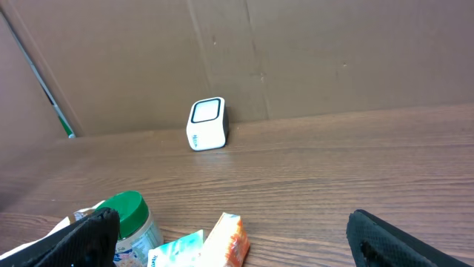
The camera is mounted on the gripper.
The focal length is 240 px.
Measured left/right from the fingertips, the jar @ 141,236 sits 115mm left.
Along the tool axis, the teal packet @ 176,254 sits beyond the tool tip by 119mm.
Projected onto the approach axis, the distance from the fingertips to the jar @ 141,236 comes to 139mm.
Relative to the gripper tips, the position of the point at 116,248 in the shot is lower.
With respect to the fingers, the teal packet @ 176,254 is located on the left.
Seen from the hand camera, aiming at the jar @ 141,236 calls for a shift down.
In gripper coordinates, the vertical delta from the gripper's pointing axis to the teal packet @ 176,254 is 170mm down.
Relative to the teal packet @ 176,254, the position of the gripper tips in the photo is higher.
